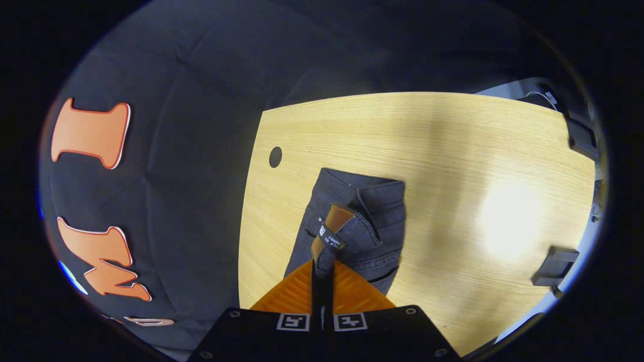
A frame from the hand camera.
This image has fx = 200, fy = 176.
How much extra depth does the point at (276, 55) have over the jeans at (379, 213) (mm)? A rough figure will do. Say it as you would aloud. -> One hundred ninety-three millimetres.
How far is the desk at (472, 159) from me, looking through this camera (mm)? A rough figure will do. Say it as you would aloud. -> One hundred eighty-six millimetres.
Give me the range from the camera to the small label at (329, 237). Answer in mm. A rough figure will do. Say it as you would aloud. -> One hundred thirty-seven millimetres.
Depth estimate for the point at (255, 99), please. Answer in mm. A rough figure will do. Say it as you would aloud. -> Five hundred three millimetres.
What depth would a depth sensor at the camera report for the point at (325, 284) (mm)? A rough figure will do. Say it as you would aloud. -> One hundred five millimetres.
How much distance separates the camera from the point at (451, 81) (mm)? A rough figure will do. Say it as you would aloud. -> Five hundred twenty-four millimetres.
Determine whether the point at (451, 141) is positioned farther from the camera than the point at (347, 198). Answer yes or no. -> No.
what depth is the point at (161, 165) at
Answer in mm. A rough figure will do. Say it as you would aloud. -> Three hundred forty-one millimetres.
